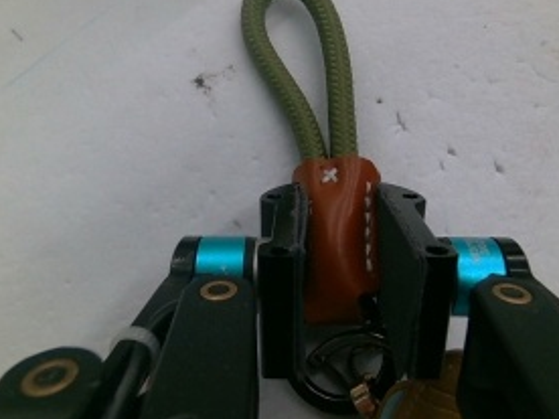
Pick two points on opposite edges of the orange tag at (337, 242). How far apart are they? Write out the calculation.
Actual size ≈ 3.5 cm
Opposite edges: (337, 158), (337, 322)
Size in pixels = 322 - 158 = 164 px
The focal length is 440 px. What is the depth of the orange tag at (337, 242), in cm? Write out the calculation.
Distance from the camera = focal length · actual size / size in pixels = 440 · 3.5 / 164 = 9.4 cm
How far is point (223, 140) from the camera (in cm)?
12.4
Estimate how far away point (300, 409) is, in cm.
10.3
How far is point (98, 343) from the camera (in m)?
0.11
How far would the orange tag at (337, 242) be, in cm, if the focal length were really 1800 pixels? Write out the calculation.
Distance from the camera = focal length · actual size / size in pixels = 1800 · 3.5 / 164 = 38.4 cm
